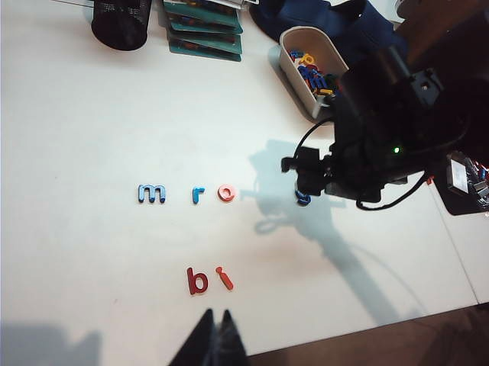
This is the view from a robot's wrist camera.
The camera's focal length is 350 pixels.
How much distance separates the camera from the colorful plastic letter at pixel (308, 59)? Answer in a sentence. The colorful plastic letter at pixel (308, 59) lies at roughly 68.6 cm from the camera.
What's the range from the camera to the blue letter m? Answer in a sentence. Measured from the camera, the blue letter m is 46.0 cm away.
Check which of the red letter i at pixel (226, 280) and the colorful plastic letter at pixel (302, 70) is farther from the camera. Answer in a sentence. Of the red letter i at pixel (226, 280) and the colorful plastic letter at pixel (302, 70), the camera is farther from the colorful plastic letter.
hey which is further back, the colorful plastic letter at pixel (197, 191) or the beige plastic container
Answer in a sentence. Given the colorful plastic letter at pixel (197, 191) and the beige plastic container, the farther one from the lens is the beige plastic container.
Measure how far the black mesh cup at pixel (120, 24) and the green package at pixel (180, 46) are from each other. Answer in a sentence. The black mesh cup at pixel (120, 24) and the green package at pixel (180, 46) are 10.3 cm apart.
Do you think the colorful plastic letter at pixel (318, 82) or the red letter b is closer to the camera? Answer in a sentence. Of the colorful plastic letter at pixel (318, 82) and the red letter b, nearest the camera position is the red letter b.
